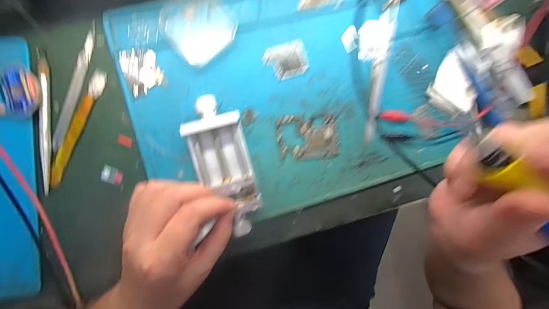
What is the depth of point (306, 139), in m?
0.297
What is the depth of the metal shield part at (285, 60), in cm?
29.8
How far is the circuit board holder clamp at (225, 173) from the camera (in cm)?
27.4
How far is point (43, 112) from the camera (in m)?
0.262
